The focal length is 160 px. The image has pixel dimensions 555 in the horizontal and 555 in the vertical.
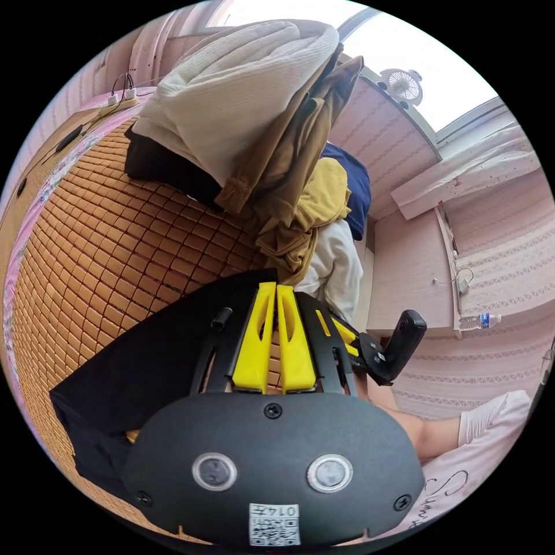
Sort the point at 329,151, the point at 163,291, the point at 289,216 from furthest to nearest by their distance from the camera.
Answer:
the point at 329,151, the point at 163,291, the point at 289,216

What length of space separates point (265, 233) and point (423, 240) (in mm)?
1516

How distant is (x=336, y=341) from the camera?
3.04 inches

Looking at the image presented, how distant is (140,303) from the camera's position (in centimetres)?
24.5

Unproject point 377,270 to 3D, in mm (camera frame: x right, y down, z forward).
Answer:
(977, -129, 1446)

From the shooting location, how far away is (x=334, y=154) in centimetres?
45.4

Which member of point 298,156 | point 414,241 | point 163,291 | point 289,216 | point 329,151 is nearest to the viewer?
point 298,156

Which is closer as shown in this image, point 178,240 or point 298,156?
point 298,156

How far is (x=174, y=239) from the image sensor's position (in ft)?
0.96

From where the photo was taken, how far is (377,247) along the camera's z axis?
1.55 meters

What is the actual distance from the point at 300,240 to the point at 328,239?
66 millimetres

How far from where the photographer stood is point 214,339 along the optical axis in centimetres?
7.5

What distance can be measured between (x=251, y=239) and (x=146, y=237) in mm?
237

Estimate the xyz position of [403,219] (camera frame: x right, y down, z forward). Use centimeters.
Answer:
(127.3, -65.6, 131.3)

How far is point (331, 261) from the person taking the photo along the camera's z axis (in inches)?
11.94

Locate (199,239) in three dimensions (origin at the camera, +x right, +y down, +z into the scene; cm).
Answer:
(-16.9, -9.2, 31.3)

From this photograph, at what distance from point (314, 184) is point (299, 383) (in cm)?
30.3

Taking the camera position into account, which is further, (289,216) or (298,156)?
(289,216)

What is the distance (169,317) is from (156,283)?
75 mm

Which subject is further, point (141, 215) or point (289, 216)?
point (141, 215)

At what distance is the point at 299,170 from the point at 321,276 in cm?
21.4

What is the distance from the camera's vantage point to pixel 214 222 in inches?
13.06

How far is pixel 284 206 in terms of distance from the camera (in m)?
0.18
